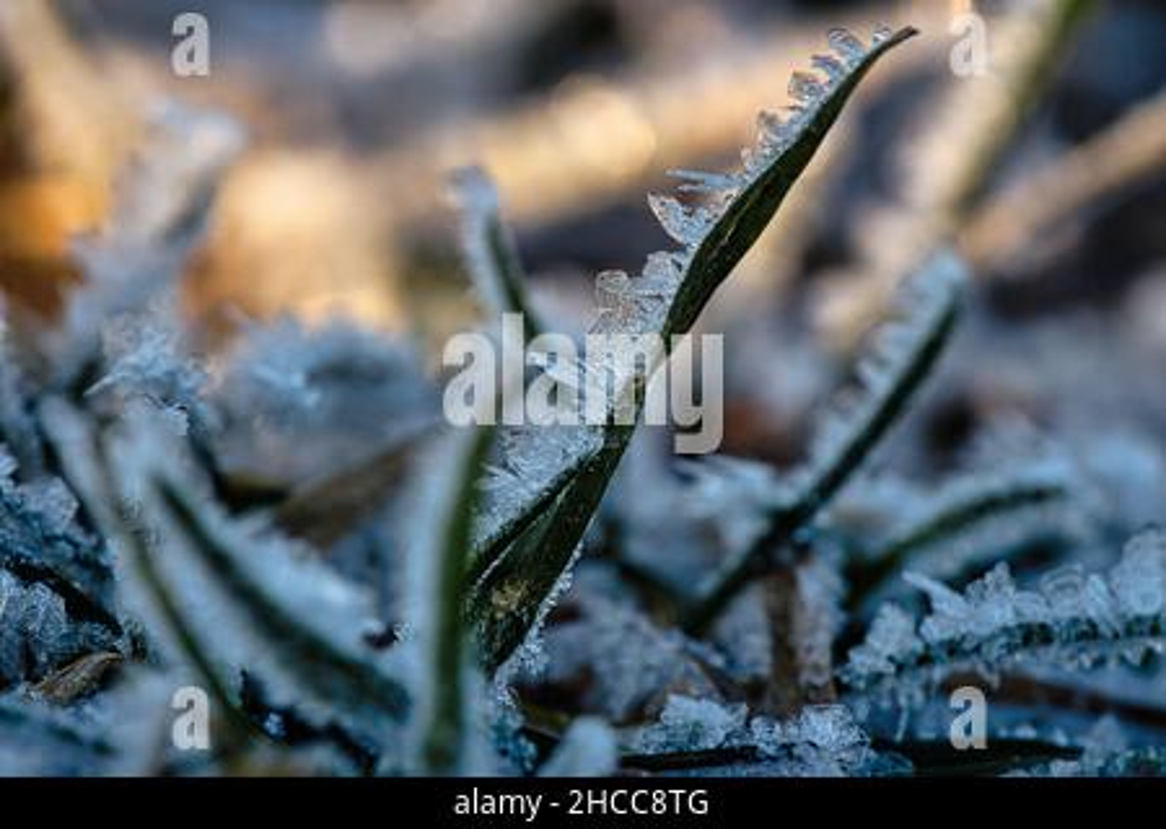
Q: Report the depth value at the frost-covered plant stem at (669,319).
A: 15.7 centimetres
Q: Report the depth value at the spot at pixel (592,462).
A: 15.7 centimetres
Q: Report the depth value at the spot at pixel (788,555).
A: 19.6 centimetres
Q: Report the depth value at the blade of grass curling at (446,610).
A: 14.8 centimetres
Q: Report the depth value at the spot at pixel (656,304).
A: 15.7 centimetres
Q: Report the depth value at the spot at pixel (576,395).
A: 16.1 centimetres
